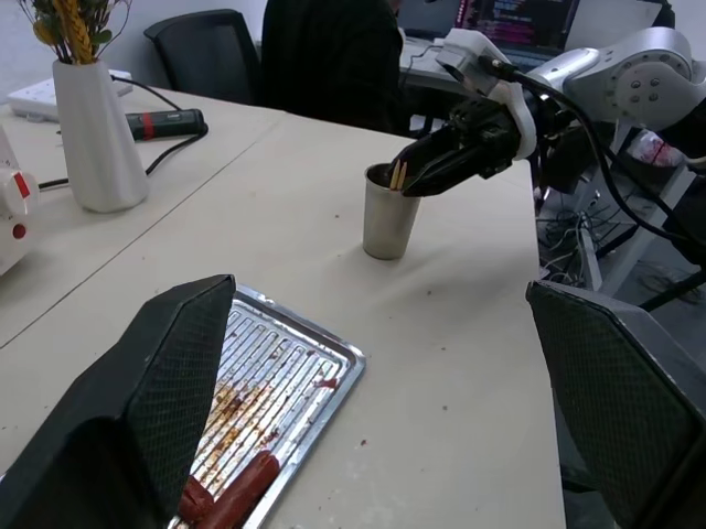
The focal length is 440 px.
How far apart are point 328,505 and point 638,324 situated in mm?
227

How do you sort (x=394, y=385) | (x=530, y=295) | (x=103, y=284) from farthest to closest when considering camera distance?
(x=103, y=284) > (x=394, y=385) > (x=530, y=295)

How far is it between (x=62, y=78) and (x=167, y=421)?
474 millimetres

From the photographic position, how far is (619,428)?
0.068 metres

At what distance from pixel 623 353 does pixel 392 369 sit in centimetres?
27.1

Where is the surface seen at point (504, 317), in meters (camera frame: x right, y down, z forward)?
(0.147, 0.048, 0.389)

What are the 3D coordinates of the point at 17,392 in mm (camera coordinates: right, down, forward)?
(-222, 87, 293)

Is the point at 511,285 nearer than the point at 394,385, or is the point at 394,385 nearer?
the point at 394,385

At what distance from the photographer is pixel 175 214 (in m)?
0.486

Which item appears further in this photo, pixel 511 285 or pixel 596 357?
pixel 511 285

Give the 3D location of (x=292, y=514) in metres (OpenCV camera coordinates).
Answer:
(-0.028, 0.141, 0.241)

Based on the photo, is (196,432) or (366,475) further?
(366,475)

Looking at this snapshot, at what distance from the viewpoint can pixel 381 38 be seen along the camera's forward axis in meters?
0.887

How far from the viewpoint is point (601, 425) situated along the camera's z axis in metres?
0.072

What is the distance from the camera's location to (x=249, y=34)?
1.222m

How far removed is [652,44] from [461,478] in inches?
13.38

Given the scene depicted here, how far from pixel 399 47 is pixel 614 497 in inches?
38.89

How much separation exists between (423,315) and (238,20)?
1118mm

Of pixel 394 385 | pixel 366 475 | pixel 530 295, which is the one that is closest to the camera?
pixel 530 295

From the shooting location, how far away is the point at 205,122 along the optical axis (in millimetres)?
683

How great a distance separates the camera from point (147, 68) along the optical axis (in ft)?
3.093

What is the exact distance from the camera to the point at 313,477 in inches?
10.20

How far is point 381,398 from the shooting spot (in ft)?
1.014
